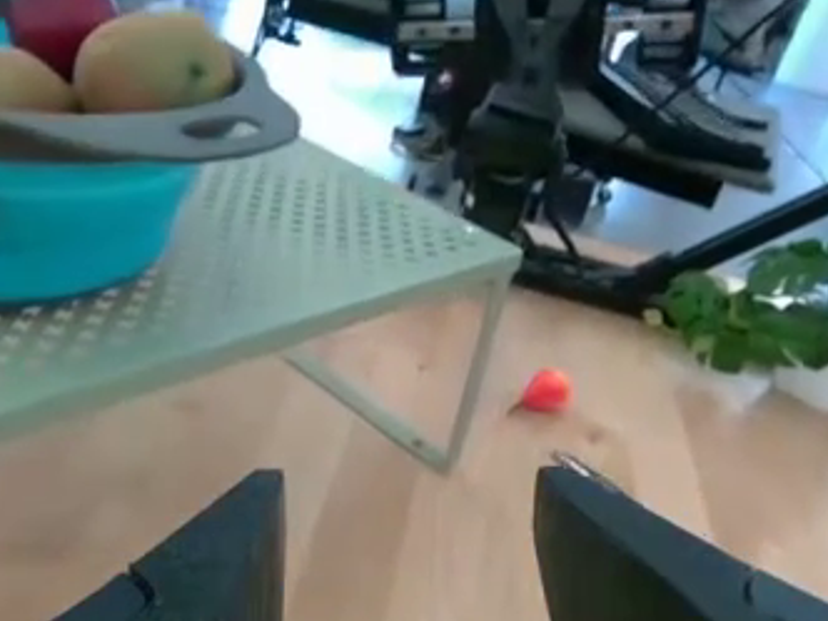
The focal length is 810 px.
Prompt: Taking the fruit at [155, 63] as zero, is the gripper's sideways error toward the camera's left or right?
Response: Right

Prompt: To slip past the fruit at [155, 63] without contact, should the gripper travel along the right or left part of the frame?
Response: Right

